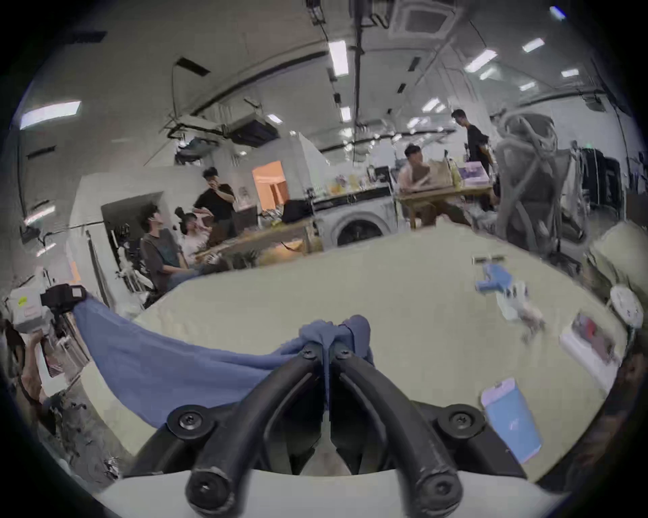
(1) how far between pixel (354, 196) and pixel (287, 169)
(Unit: centimeters) Tell me briefly.
Solution: Straight-line distance, pixel (354, 196) to pixel (287, 169): 532 cm.
(2) Camera distance of pixel (393, 257), in centimeters? Use a full sentence.
Solution: Looking through the camera, pixel (393, 257) is about 75 cm away.
(3) how far is pixel (198, 338) from pixel (161, 238) in real life
(Unit: centimeters) Use a full sentence.
Solution: The distance of pixel (161, 238) from pixel (198, 338) is about 146 cm.
(4) Measure how far pixel (393, 257) and pixel (422, 198) are from each other. (Unit: centimeters) Use a full sentence.
Solution: The distance separating pixel (393, 257) and pixel (422, 198) is roughly 71 cm.
(5) in the picture how much farther away pixel (287, 169) is than pixel (354, 196)
(Unit: centimeters) Use a full sentence.
Solution: The difference in camera distance, pixel (287, 169) minus pixel (354, 196), is 448 cm.
(6) Which sits in front relative to the camera, pixel (422, 198) or pixel (441, 237)? Use a full sentence.
Solution: Of pixel (422, 198) and pixel (441, 237), nearest the camera position is pixel (441, 237).
(7) Which one is deeper in the image, pixel (161, 238) or pixel (198, 338)? Use a full sentence.
Solution: In this photo, of pixel (198, 338) and pixel (161, 238), the more distant one is pixel (161, 238).
